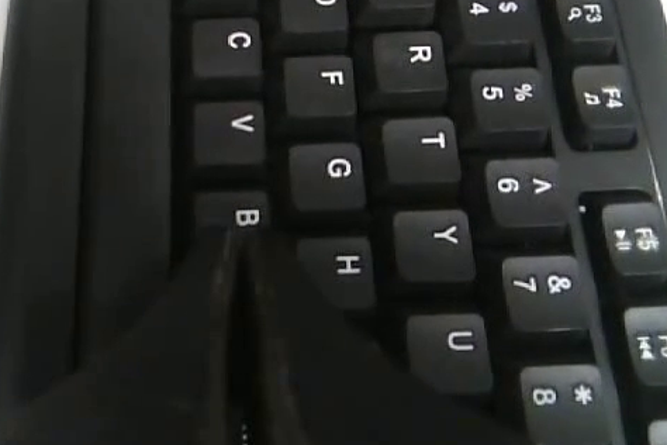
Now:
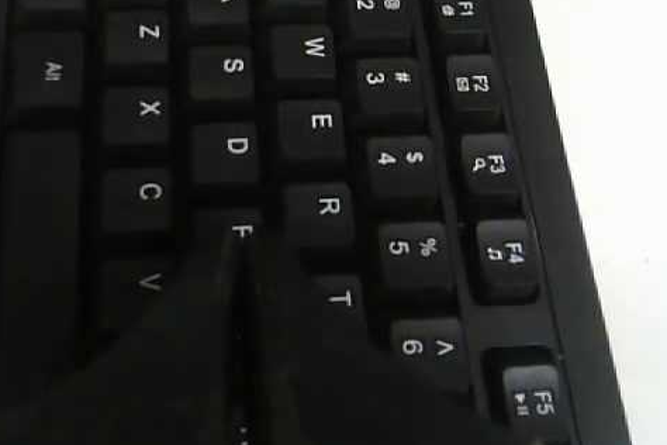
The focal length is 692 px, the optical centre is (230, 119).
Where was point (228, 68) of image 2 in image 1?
out of view
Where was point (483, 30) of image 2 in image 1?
out of view
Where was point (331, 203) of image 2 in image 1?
[422, 52]
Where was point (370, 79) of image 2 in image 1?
out of view
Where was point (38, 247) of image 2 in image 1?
[132, 92]
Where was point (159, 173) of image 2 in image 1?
[248, 25]
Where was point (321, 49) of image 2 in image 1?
out of view
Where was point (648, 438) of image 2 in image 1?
out of view
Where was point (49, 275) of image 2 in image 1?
[144, 118]
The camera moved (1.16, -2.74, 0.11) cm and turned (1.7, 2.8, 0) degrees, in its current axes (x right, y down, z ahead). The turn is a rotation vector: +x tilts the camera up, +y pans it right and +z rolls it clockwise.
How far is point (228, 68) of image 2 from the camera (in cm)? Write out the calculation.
Match in image 1: out of view, so can't triangulate
Depth by eye ≈ 15.6 cm
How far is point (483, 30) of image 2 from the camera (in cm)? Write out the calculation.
Match in image 1: out of view, so can't triangulate
Depth by eye ≈ 16.2 cm
